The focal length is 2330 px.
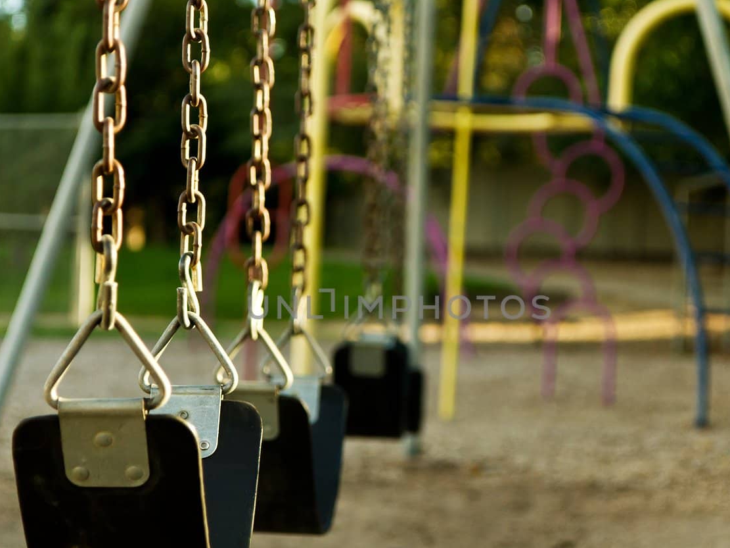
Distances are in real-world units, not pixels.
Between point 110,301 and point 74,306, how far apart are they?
20673 millimetres

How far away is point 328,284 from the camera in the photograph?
1327 inches

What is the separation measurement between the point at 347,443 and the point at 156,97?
39.4 meters

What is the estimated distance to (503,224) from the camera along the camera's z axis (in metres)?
56.2

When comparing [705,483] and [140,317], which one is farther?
[140,317]

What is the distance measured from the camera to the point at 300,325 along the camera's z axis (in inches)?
198

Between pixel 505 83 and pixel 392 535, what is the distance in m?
38.3

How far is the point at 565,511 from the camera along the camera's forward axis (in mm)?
9384

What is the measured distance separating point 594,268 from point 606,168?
299cm

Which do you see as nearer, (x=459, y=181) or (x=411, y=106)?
(x=411, y=106)

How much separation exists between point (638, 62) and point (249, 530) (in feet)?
90.2

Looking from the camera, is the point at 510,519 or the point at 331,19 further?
the point at 331,19

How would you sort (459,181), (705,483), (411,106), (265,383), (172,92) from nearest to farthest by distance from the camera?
1. (265,383)
2. (705,483)
3. (411,106)
4. (459,181)
5. (172,92)

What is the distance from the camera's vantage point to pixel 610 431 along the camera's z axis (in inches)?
517

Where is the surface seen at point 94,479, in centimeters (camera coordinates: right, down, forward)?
(-36, 27, 310)

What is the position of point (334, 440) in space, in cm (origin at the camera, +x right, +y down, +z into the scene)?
(-7, 37, 513)

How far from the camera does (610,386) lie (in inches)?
631

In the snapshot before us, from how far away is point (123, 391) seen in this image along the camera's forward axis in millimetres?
15530

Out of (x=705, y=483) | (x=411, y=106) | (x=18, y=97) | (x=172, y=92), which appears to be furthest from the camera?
(x=172, y=92)

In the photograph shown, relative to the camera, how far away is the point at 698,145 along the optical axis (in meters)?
12.8

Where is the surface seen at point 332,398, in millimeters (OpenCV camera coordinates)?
(-73, 277, 5201)

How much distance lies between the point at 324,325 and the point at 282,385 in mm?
20191

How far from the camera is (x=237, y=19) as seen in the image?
170ft
